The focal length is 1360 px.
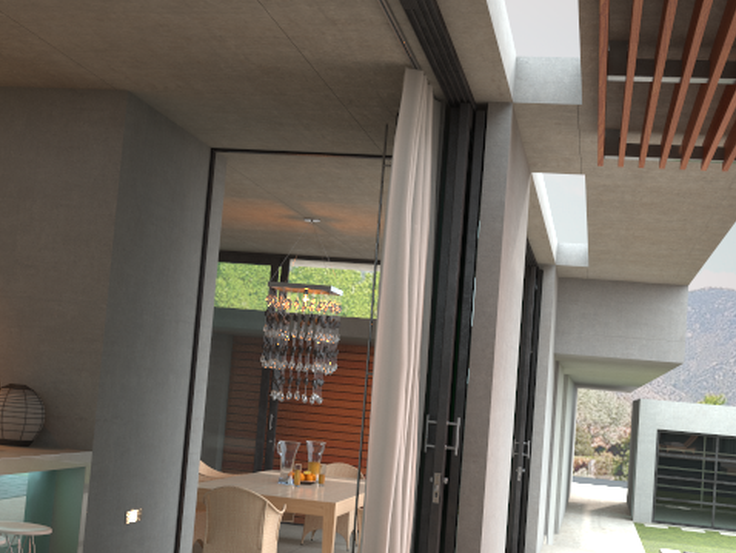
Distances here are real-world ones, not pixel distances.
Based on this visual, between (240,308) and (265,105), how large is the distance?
357 inches

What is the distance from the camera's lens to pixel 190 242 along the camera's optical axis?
9036mm

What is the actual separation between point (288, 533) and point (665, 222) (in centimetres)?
613

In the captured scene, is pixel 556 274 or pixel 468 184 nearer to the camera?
pixel 468 184

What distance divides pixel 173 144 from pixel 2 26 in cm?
224

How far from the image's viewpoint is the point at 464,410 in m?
7.22

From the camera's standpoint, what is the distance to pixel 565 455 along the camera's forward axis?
1134 inches

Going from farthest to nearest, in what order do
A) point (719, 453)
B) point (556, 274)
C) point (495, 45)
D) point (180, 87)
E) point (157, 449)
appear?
point (719, 453) > point (556, 274) > point (157, 449) > point (180, 87) > point (495, 45)

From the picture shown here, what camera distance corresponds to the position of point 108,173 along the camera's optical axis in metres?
7.62

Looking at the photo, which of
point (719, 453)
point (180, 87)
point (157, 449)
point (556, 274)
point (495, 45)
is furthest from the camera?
point (719, 453)

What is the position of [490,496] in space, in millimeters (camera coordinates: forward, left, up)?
(7549, -658, -1198)

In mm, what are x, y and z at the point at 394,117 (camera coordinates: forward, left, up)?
(7910, -152, 919)

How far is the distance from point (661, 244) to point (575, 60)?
585 centimetres

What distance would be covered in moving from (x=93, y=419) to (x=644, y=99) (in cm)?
340

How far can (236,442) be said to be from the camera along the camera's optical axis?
16.6m

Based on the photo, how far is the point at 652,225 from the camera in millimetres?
11640

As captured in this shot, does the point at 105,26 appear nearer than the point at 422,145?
Yes

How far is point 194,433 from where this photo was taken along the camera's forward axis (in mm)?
9446

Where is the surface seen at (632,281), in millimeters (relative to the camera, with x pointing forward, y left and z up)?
(16585, -3114, -48)

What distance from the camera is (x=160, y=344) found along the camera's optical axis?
28.1 feet

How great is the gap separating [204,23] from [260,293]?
10.7 m

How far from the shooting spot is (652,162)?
345 inches

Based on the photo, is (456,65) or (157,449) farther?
(157,449)
